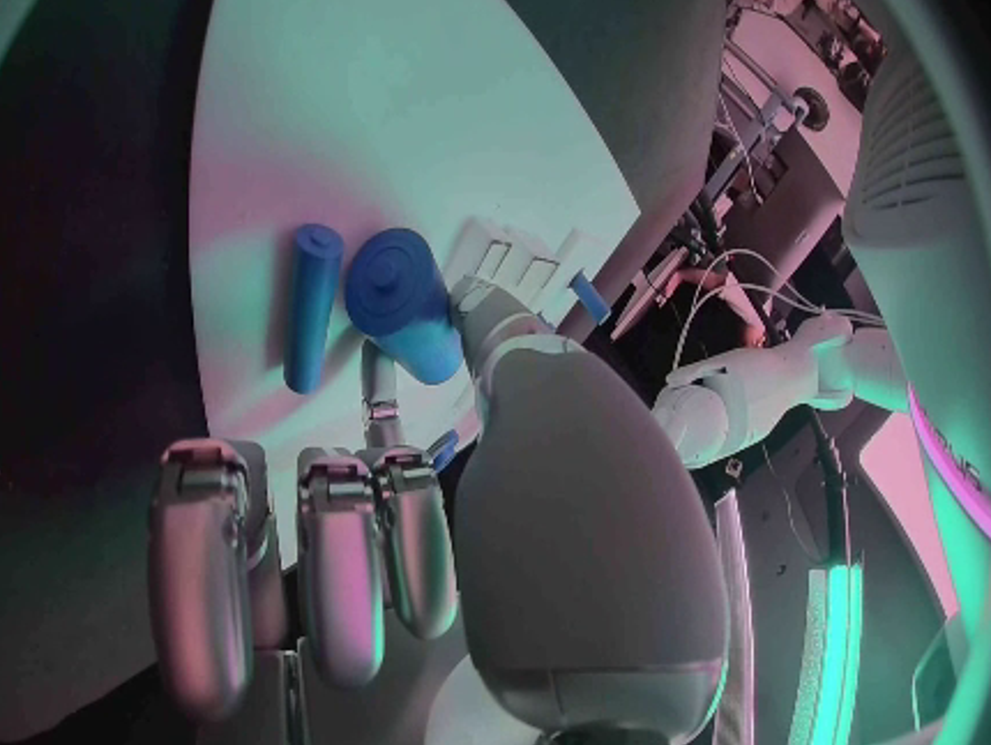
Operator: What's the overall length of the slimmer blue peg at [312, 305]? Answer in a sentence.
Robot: It comes to about 50 mm.
